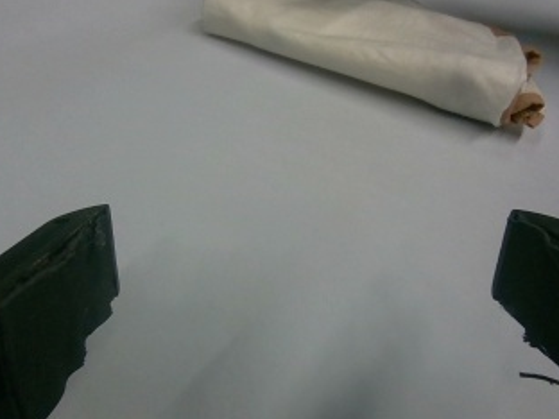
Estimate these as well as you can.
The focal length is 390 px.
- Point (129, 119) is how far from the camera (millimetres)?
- The camera is 205 millimetres from point (129, 119).
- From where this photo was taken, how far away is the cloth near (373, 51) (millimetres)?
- Depth: 237 millimetres.
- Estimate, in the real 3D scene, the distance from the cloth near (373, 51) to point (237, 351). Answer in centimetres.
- They're about 19.4 centimetres apart.
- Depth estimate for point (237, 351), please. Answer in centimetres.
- Point (237, 351) sits about 12.8 centimetres away.
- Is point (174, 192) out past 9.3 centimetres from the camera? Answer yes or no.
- Yes
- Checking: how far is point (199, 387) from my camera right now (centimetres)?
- It's 11.9 centimetres away.
